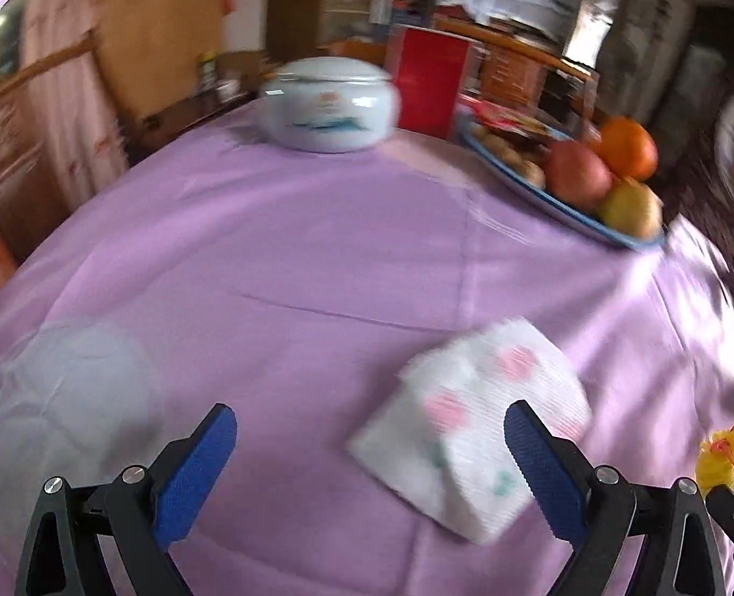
Is the gap between the camera and the point at column 375, row 343 smaller than 9 cm? (Y/N)
Answer:
N
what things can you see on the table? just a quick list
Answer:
napkin, lidded pot, tray of fruit, red upright panel
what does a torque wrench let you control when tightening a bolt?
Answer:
how much turning force is applied
Compute the depth of the napkin @ column 470, row 431 in camera coordinates. (in centimeters)
Answer:
~12.2 cm
how far is it the point at column 629, row 323 to the napkin @ column 470, row 431
(in centimeters)
Answer:
~19.5 cm
How far does the point at column 177, row 116 lie from the point of view of this shot? (in centimeters)
Answer:
~135.0 cm
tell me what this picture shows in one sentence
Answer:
a gripper's fingers reach over a cloth-covered table with a folded floral napkin in front and a white lidded pot and a tray of fruit further back.
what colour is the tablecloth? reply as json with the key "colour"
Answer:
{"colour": "purple"}
